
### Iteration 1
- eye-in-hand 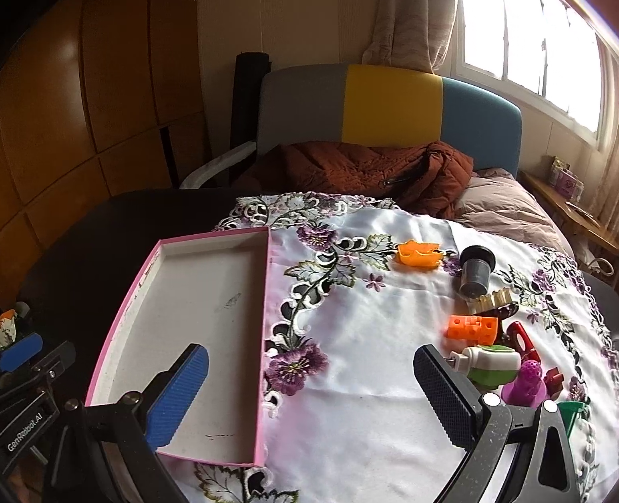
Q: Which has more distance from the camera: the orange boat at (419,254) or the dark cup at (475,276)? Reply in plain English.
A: Comparing the dark cup at (475,276) with the orange boat at (419,254), the object at greater depth is the orange boat.

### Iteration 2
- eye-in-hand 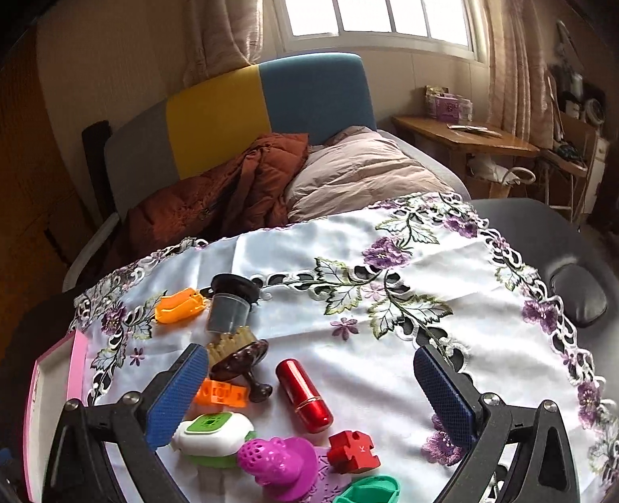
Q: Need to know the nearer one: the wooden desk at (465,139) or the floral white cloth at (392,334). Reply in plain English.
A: Of the wooden desk at (465,139) and the floral white cloth at (392,334), the shallower in depth is the floral white cloth.
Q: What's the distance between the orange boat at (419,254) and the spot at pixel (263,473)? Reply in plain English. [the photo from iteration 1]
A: Measured in 3D, the distance from the orange boat at (419,254) to the spot at pixel (263,473) is 310 mm.
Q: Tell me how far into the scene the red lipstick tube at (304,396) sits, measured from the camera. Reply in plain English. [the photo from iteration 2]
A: The range from the camera to the red lipstick tube at (304,396) is 171 mm.
